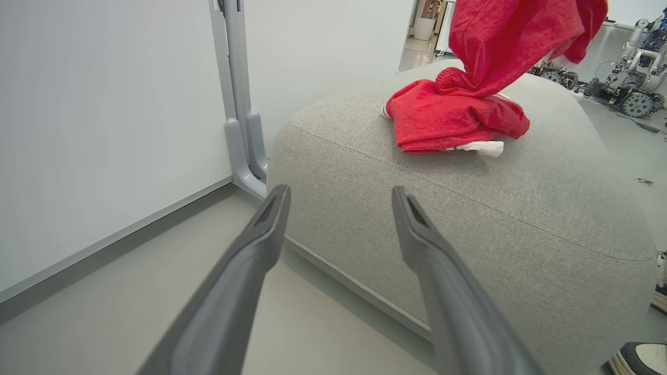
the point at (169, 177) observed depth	568 mm.
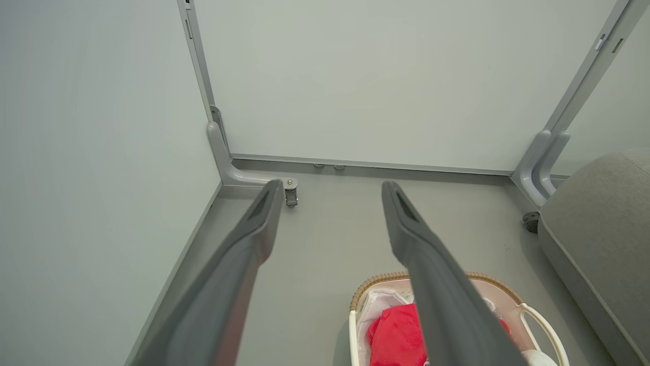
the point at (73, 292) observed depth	274 mm.
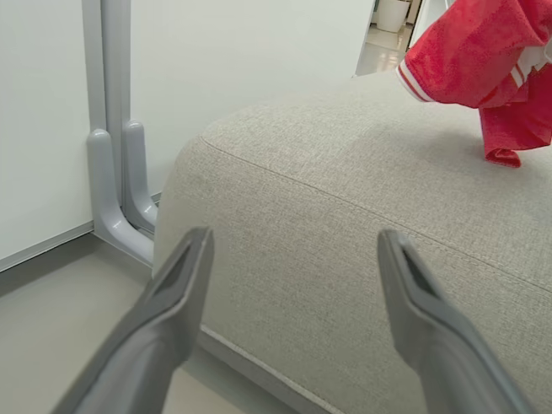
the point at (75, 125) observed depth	630 mm.
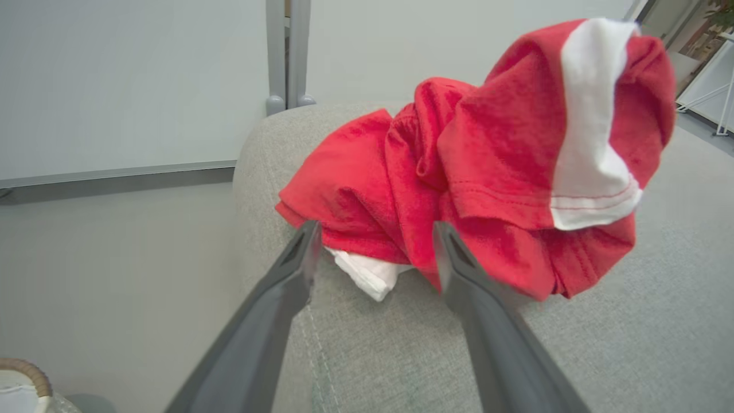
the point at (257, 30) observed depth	511 mm.
